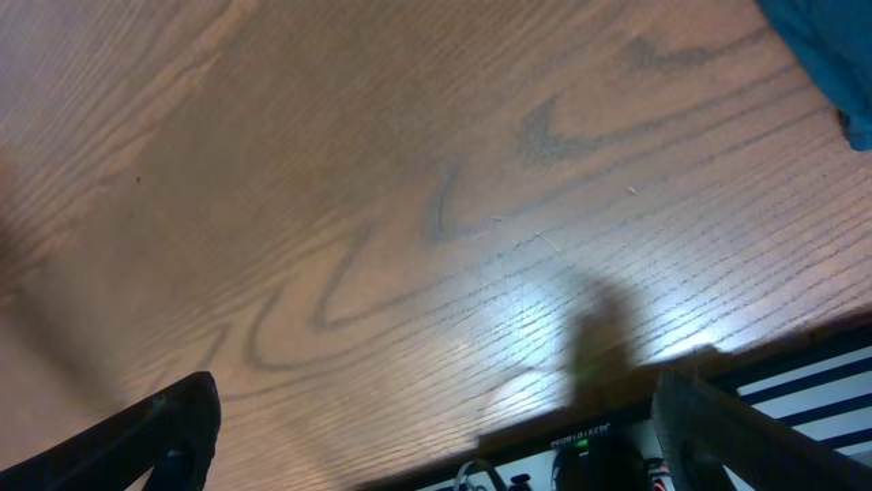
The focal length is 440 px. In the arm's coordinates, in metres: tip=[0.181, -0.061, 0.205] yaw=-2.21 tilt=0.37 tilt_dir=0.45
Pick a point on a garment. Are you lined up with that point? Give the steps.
Garment: pixel (822, 26)
Where the gripper would land: (542, 217)
Gap right in the image ≈ 0.128 m
Gap up in the image ≈ 0.108 m
Image right, in the arm's axes = (cos(yaw), sin(yaw)) = (cos(-2.21), sin(-2.21)) = (-0.597, -0.803)
Image up, in the arm's axes = (-sin(yaw), cos(yaw)) = (0.803, -0.597)
Move = gap right · image right + gap up · image up = 0.128 · (-0.597, -0.803) + 0.108 · (0.803, -0.597) = (0.010, -0.167) m
New position = tip + move = (0.181, -0.061) + (0.010, -0.167) = (0.191, -0.228) m
Length of the move = √(0.010² + (-0.167)²) = 0.167 m
Lined up (within 0.02 m)? 0.167 ≥ 0.02, so no
